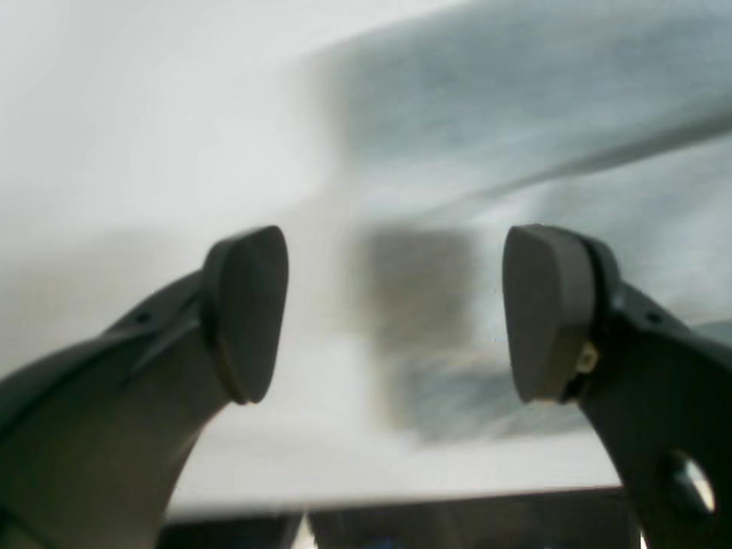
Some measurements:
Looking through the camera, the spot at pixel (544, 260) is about 8.1 centimeters away.
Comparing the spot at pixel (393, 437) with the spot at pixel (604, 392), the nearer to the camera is the spot at pixel (604, 392).
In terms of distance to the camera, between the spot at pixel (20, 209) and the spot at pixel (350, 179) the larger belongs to the spot at pixel (20, 209).
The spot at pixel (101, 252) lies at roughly 22.6 centimeters from the camera.
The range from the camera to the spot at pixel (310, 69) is 16.5 centimeters.
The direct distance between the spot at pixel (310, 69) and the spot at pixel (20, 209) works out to 17.9 centimeters.
